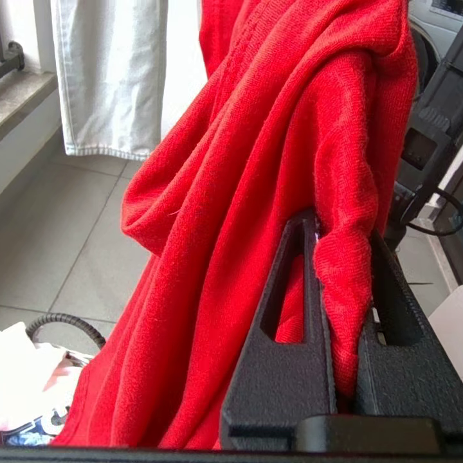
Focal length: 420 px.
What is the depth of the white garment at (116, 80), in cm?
78.5
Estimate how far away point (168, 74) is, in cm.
85.6
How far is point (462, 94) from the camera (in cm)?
49.3
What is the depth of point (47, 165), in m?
1.46
